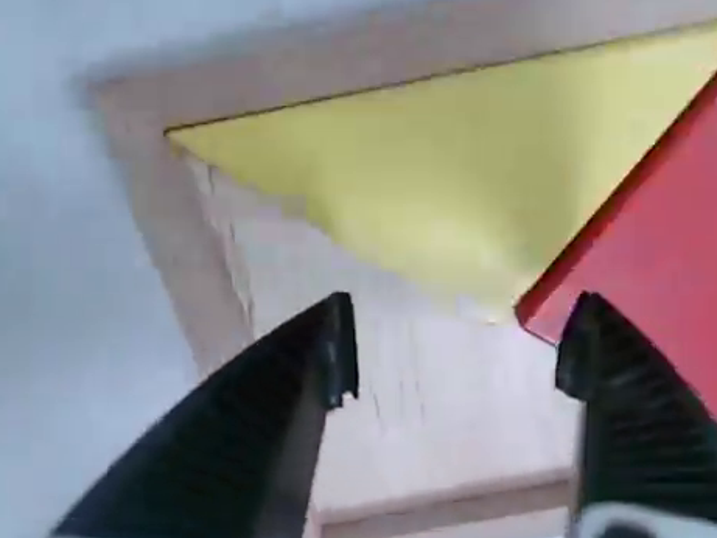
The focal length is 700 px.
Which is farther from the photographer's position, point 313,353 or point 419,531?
point 419,531

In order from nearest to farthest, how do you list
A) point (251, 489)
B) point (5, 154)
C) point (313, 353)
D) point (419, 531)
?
point (251, 489)
point (313, 353)
point (5, 154)
point (419, 531)

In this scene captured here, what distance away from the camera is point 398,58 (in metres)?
0.134

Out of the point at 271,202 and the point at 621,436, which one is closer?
the point at 621,436

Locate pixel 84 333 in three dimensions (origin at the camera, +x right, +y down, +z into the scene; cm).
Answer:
(-6.0, 1.4, 16.2)

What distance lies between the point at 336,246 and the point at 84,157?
2.06 inches

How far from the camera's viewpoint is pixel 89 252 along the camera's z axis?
0.153 m

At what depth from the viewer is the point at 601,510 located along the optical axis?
0.081 metres

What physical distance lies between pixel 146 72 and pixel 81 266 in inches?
1.75

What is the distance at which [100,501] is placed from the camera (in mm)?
91

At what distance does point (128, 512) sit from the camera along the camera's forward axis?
8.9cm

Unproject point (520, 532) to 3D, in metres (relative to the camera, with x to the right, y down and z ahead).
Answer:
(0.041, 0.067, 0.174)

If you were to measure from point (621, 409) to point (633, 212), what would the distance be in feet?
0.182

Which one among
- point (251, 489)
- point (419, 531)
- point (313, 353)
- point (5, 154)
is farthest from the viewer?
point (419, 531)

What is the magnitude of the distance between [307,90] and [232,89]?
0.047 ft

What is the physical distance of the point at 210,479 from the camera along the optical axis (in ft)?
0.309

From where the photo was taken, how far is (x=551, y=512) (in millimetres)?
171

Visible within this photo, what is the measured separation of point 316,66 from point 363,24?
1.2 cm

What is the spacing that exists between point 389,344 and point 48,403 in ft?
0.262

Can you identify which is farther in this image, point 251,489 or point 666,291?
point 666,291

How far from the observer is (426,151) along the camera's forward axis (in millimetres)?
142

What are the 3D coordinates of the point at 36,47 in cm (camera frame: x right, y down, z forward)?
(-5.9, -4.1, 13.5)

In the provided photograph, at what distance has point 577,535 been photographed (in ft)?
0.257
